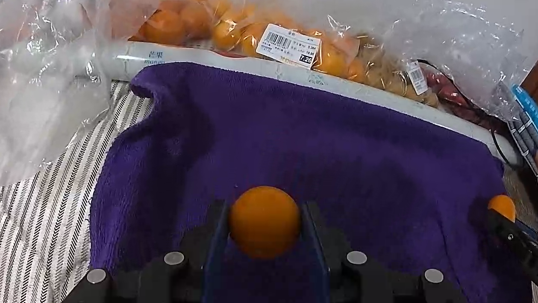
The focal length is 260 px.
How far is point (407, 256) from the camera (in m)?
0.157
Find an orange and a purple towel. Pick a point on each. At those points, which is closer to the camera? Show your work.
Orange: pixel (264, 223), depth ≈ 10.8 cm
Purple towel: pixel (407, 187), depth ≈ 19.6 cm
Compare the depths: 10.8 < 19.6
Answer: orange
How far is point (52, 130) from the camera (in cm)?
15.8
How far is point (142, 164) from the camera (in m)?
0.124
